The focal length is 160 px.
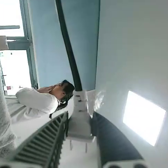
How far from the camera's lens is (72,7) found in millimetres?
2211

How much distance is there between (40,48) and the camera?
2.232m

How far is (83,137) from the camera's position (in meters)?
0.122

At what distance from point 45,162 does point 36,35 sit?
2.230m

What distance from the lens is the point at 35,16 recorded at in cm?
198.5

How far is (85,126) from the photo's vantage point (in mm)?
124

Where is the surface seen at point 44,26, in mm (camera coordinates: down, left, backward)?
(-757, 529, -2099)

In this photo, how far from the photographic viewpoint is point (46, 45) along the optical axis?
2.247 m

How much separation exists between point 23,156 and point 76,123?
0.051 metres

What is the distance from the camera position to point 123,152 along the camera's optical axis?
0.086m

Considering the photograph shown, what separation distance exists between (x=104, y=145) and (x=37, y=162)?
3.7 cm

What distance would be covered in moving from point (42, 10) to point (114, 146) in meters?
2.196

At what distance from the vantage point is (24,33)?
231.2cm

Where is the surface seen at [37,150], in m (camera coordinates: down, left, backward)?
(0.036, 0.025, -0.085)
